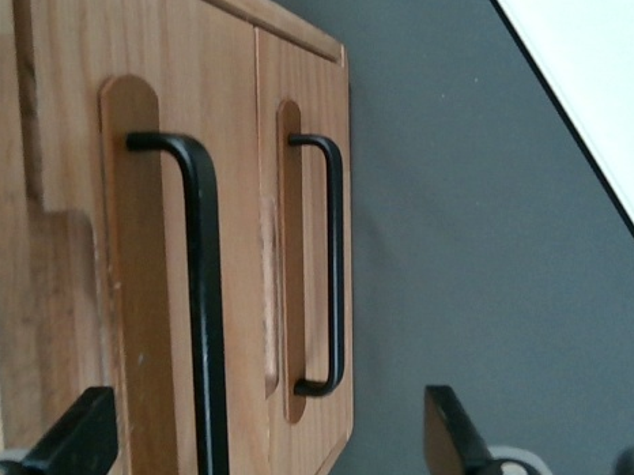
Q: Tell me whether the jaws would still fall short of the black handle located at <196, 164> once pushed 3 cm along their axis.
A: yes
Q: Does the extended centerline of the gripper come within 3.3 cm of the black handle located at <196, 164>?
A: no
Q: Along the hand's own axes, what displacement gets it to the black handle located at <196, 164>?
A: 2.6 cm to the left, then 6.7 cm up, then 4.0 cm forward
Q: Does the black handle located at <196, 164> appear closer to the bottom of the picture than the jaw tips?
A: no
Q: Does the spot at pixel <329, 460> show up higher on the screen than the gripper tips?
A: no
